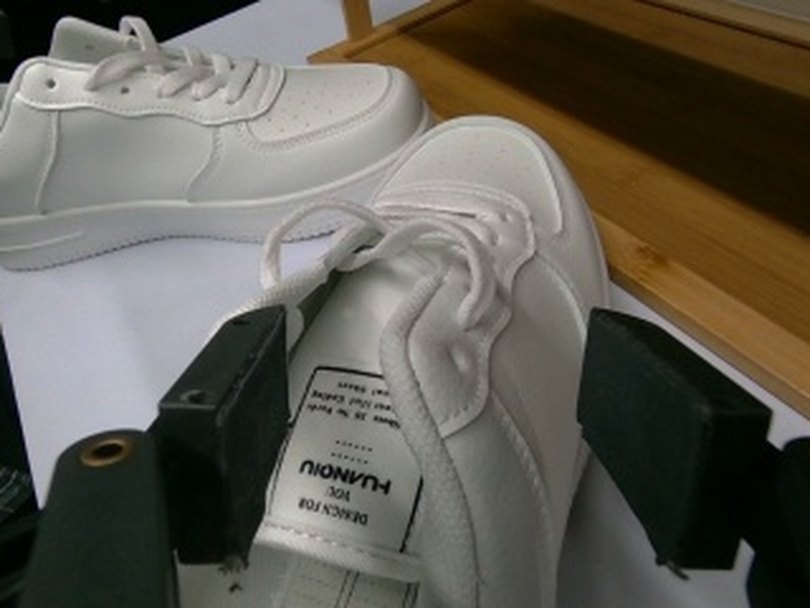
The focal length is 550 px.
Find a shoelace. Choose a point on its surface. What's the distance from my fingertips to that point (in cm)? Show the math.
Where the fingertips would meet: pixel (424, 336), depth ≈ 11.2 cm
Shoelace: pixel (213, 72), depth ≈ 27.1 cm
Forward = object depth − fingertip depth = 27.1 − 11.2 = 15.9 cm
Right of the fingertips ≈ -9.1 cm
Down from the fingertips ≈ -12.1 cm
Straight-line distance = √(forward² + right² + down²) = √(15.9² + (-9.1)² + (-12.1)²) = 22.0 cm
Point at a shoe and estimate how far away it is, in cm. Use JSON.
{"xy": [143, 140], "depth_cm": 26.5}
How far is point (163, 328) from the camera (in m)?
0.27
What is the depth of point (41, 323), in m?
0.29
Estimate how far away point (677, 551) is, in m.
0.07
